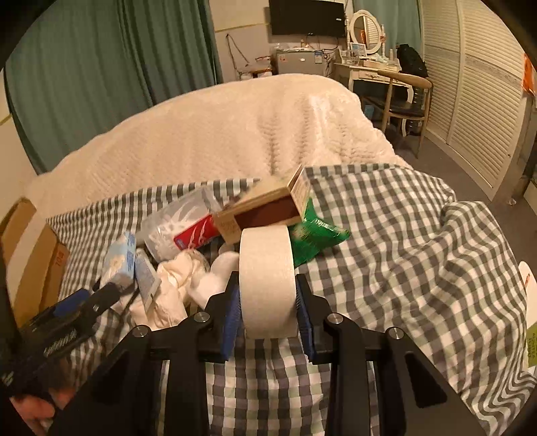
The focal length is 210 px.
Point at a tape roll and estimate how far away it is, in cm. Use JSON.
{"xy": [267, 286], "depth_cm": 10.2}
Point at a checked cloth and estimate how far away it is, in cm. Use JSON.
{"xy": [426, 262], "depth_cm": 14.3}
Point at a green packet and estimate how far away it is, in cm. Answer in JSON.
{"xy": [312, 235], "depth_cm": 18.4}
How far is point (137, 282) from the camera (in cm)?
17.5
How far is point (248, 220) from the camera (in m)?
0.156
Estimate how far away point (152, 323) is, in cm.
14.4
